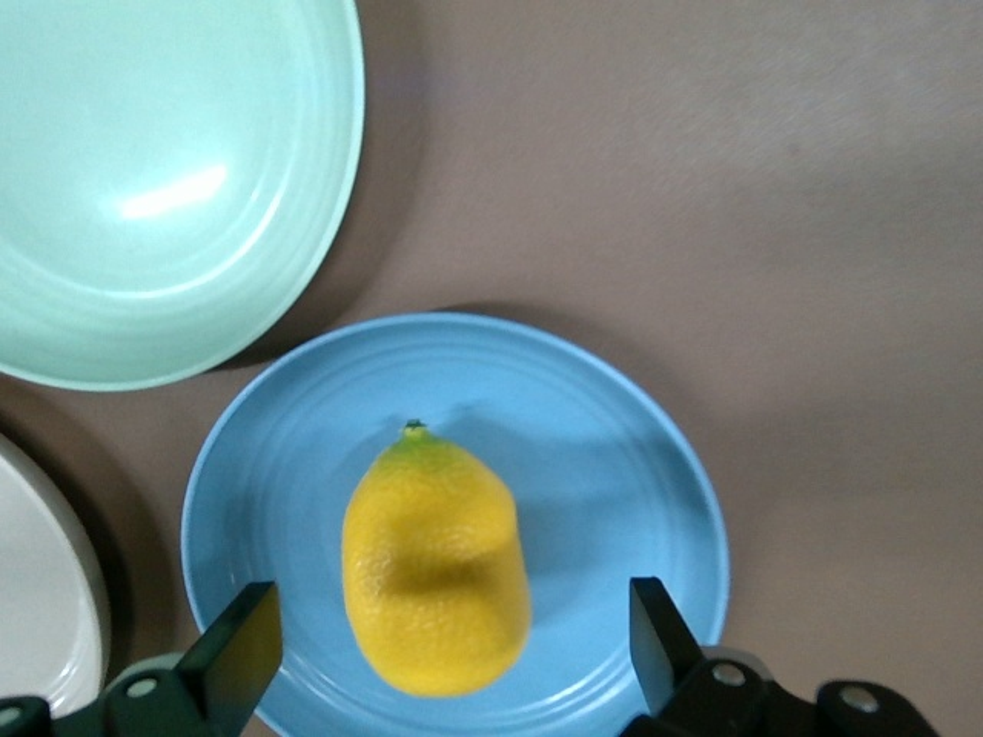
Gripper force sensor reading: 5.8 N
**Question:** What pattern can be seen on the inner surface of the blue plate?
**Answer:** Concentric circular ridges.

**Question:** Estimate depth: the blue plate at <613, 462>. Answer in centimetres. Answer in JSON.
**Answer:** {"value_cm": 21.2}

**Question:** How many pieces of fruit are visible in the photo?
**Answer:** One piece of fruit.

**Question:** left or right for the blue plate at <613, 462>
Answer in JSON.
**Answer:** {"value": "right"}

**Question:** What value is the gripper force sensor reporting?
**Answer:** The gripper force sensor is reporting 5.8 N.

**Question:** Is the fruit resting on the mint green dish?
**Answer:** No, the fruit is resting on the blue plate rather than the mint green dish.

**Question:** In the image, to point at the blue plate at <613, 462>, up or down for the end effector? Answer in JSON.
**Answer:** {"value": "up"}

